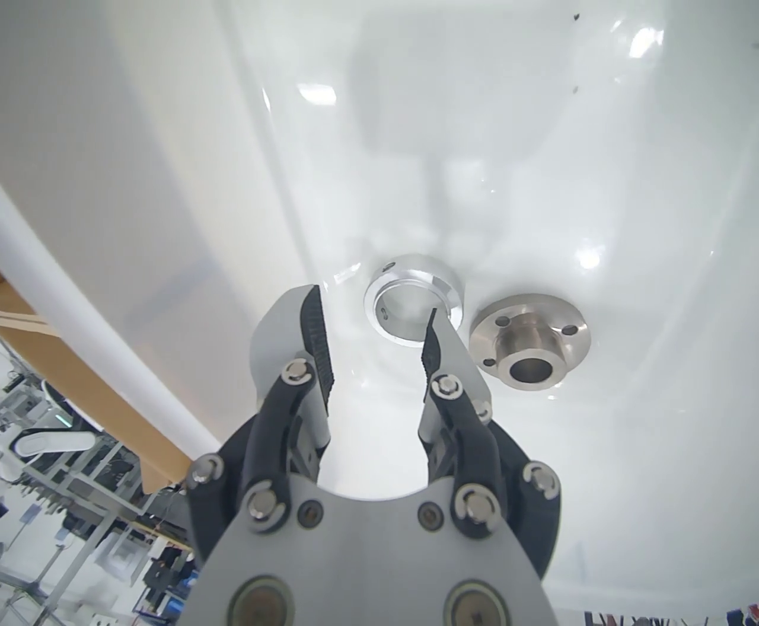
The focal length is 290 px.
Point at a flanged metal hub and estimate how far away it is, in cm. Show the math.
Location: (528, 342)
Endpoints: (493, 302), (565, 375)
Span in pixels = √((565 - 493)² + (375 - 302)²) = 103 px
Actual span ≈ 4.6 cm
Depth = focal length × actual span / span in pixels = 290 × 4.6 / 103 = 13.0 cm
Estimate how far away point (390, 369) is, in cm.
19.5
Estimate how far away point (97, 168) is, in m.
0.111
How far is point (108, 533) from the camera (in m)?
3.065
